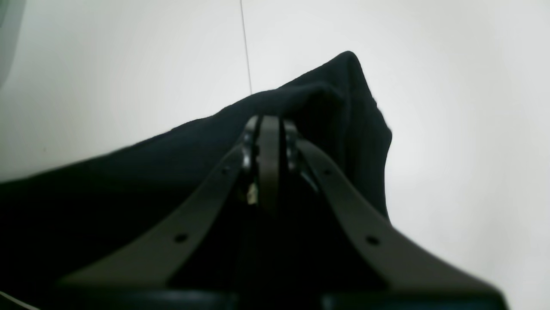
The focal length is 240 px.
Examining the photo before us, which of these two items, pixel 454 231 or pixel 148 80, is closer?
pixel 454 231

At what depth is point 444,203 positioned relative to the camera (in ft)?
0.611

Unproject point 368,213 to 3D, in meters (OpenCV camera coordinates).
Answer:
(0.026, 0.016, 0.067)

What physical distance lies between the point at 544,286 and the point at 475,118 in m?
0.130

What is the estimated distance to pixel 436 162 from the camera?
0.190 meters

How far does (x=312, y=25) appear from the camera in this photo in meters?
0.229

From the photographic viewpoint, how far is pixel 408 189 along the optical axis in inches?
7.66

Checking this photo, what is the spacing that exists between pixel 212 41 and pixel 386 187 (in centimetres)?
23.3

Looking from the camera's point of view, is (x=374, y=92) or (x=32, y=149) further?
(x=32, y=149)

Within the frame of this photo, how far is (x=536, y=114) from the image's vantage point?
172 mm

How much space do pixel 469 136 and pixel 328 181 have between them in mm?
171

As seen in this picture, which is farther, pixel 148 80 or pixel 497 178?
pixel 148 80

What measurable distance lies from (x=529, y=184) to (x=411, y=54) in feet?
0.433

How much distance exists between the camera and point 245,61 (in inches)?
9.77

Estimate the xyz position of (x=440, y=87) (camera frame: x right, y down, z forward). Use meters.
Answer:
(0.136, -0.056, 0.192)

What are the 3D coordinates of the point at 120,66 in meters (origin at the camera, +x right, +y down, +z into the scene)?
(-0.201, -0.115, 0.304)

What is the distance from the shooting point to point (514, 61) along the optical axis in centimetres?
17.8

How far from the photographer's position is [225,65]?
0.255m

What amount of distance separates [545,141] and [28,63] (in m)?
0.644

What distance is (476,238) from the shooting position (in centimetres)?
17.9

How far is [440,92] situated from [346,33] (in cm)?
9.6
